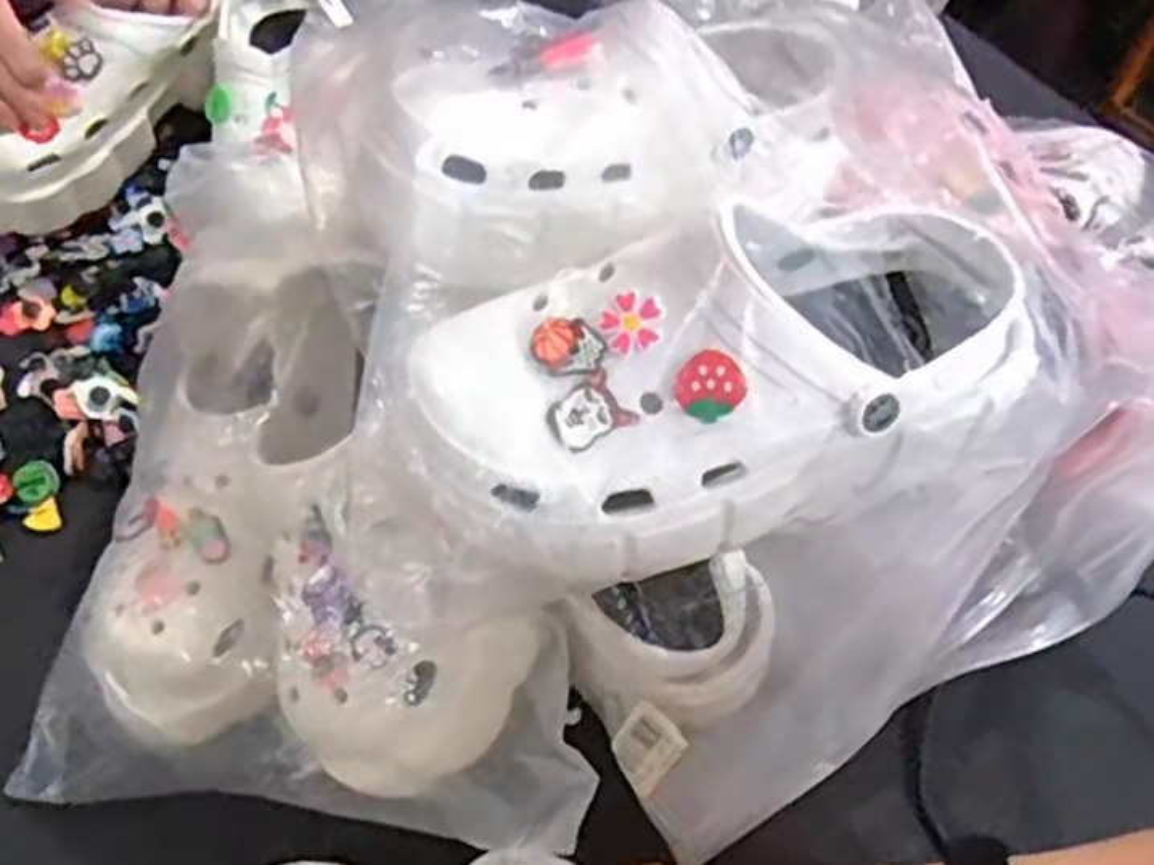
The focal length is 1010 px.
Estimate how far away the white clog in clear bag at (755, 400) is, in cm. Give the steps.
Endpoints: (422, 476), (1025, 284)
True size ≈ 24.6 cm
Size in pixels = √((1025 - 422)² + (476 - 284)²) = 633 px
Depth = focal length × true size / size in pixels = 1010 × 24.6 / 633 = 39.3 cm
